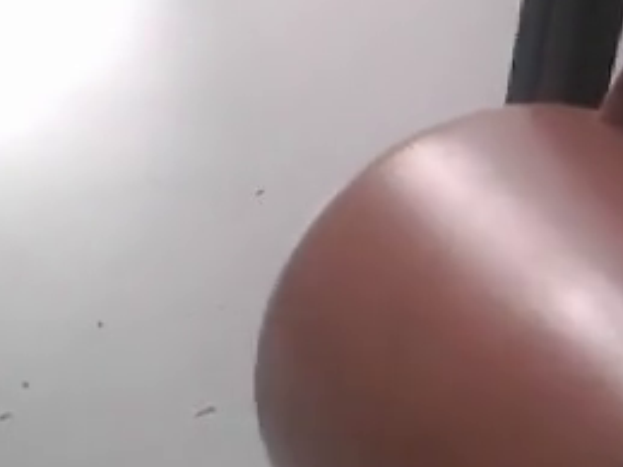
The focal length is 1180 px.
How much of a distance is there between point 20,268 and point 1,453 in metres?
0.099

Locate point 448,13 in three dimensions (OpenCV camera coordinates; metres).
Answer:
(0.074, -0.118, 0.643)

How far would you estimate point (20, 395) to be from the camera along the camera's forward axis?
44.0cm

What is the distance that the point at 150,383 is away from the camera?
444 millimetres

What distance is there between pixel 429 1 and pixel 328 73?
0.090m

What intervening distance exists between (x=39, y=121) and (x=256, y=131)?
10.6cm

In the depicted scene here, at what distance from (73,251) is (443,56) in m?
0.224

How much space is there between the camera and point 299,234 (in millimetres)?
507

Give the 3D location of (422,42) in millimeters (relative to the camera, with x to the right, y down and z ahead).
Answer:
(58, -100, 622)

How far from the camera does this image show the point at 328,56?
2.015 ft

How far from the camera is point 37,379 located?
447mm

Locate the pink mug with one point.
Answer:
(540, 352)

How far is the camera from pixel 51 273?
19.35 inches

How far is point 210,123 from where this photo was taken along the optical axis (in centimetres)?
57.0

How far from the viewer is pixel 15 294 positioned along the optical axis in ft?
1.581
